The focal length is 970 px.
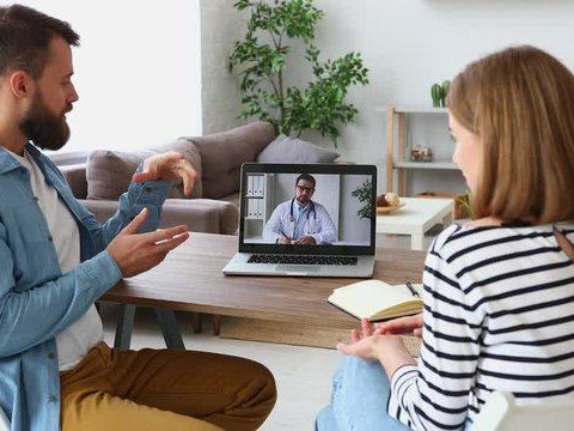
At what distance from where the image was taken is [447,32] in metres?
6.34

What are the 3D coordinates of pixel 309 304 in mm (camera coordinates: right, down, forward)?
(45, 182, 1976)

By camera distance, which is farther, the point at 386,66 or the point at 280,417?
the point at 386,66

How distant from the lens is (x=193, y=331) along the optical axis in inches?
162

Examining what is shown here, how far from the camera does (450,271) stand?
1.39 metres

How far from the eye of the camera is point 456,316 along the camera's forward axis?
4.54ft

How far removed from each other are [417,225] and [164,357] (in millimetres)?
2500

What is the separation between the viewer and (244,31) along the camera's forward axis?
6.59 m

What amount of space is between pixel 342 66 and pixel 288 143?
0.90m

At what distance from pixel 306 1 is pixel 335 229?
431 centimetres

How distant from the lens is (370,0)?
6.47 m

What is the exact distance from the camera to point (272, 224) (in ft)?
7.80

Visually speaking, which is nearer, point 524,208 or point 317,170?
point 524,208

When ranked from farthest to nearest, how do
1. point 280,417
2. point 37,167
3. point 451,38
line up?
point 451,38 > point 280,417 > point 37,167

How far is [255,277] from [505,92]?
951 millimetres

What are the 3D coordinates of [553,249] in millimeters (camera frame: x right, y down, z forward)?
(383, 49, 1392)

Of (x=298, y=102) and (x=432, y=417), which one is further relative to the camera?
(x=298, y=102)

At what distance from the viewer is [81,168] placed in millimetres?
4389

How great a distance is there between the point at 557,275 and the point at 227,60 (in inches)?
202

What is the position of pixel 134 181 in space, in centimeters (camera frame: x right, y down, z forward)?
(-36, -8, 230)

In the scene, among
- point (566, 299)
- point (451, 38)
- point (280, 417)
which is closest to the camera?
point (566, 299)

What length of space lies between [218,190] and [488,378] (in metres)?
3.84

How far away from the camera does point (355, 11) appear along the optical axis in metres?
6.51
